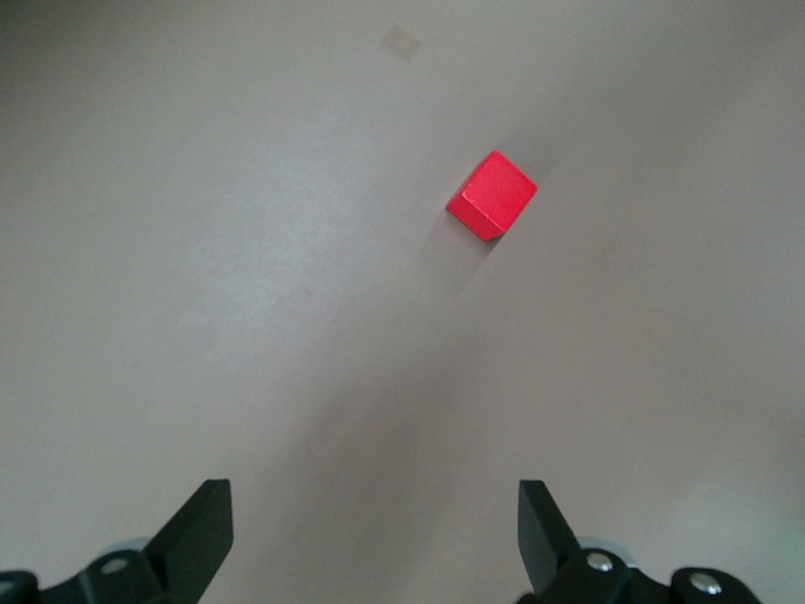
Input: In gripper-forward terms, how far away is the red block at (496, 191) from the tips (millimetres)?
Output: 236
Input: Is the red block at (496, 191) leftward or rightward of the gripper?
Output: right
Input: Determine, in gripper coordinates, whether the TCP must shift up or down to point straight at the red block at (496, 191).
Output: up
